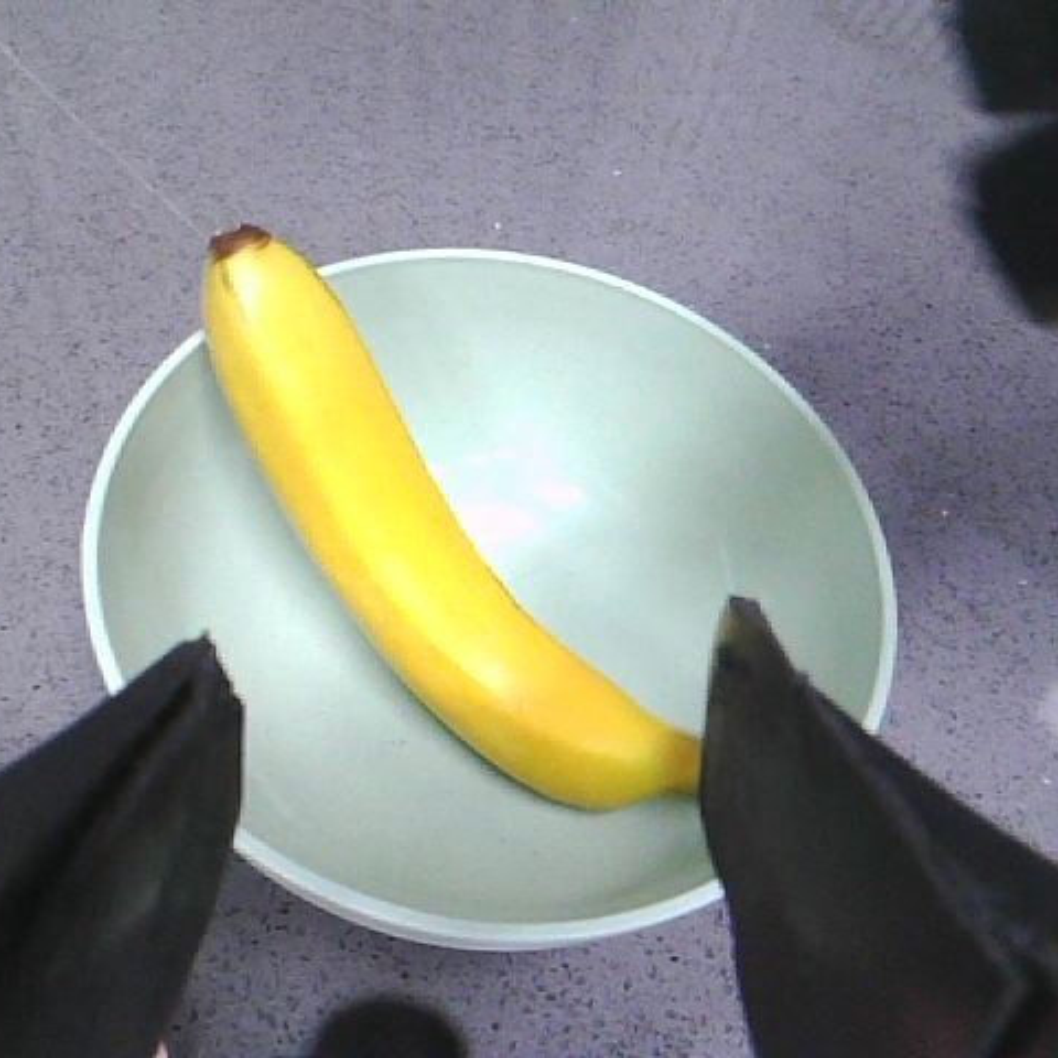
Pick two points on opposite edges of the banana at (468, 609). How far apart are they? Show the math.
Real span ≈ 17.4 cm
Edges: (203, 282), (626, 804)
Span in the image = √((626 − 203)² + (804 − 282)²) = 672 px
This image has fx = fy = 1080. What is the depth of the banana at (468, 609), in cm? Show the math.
Distance = focal length × real span / span in the image = 1080 × 17.4 / 672 = 28.0 cm
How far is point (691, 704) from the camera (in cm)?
31.0
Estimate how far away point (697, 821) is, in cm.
27.1
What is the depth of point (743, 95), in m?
0.578
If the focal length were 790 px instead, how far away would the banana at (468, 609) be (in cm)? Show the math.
Distance = focal length × real span / span in the image = 790 × 17.4 / 672 = 20.5 cm
